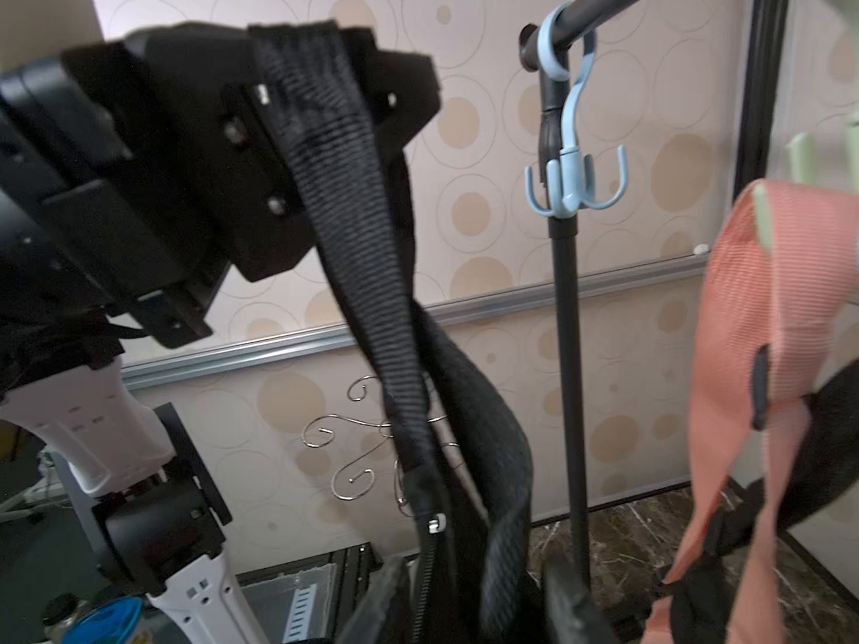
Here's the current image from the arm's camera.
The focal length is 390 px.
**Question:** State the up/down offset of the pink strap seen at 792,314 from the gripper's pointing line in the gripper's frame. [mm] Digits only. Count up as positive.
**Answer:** 39

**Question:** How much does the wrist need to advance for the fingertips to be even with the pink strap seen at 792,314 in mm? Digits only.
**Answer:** 62

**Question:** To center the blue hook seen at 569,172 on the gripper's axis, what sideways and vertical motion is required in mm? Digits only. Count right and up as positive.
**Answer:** (70, 66)

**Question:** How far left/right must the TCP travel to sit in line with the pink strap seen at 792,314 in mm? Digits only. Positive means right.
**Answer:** 106

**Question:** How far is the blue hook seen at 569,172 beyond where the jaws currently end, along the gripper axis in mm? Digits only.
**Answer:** 270

